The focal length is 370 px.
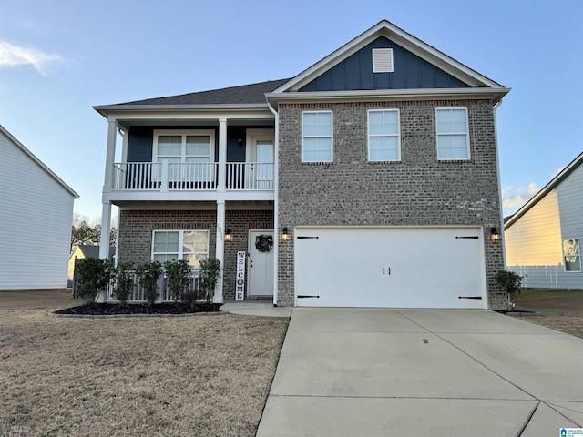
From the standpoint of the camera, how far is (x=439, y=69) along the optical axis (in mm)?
10203

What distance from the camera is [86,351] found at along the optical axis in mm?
5391

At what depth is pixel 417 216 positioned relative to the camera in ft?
31.5

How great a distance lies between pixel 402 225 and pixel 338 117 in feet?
11.0

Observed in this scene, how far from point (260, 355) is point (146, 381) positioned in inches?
62.4

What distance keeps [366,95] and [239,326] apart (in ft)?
22.3

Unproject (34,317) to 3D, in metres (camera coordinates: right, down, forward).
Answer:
(-5.87, 2.25, 8.47)

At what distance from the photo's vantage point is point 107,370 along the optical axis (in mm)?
4555

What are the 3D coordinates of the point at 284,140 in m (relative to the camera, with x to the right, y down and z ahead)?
(-0.19, -2.12, 10.10)

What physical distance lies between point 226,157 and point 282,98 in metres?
2.81

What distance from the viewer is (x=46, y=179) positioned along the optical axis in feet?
62.1

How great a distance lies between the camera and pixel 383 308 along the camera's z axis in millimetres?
9461

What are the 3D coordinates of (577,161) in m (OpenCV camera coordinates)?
(11.69, -2.32, 15.16)

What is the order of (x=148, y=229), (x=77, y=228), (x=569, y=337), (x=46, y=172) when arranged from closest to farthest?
(x=569, y=337) → (x=148, y=229) → (x=46, y=172) → (x=77, y=228)

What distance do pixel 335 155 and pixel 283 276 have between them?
11.5ft

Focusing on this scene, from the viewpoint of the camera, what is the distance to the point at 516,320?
783 cm

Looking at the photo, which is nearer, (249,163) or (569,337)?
(569,337)

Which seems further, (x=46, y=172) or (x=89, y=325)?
(x=46, y=172)

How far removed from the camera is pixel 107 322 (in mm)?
7754

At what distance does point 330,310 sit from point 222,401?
18.8ft

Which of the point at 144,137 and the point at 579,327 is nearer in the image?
the point at 579,327

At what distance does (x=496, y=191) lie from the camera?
31.4ft

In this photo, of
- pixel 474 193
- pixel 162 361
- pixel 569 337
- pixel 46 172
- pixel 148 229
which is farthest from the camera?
pixel 46 172
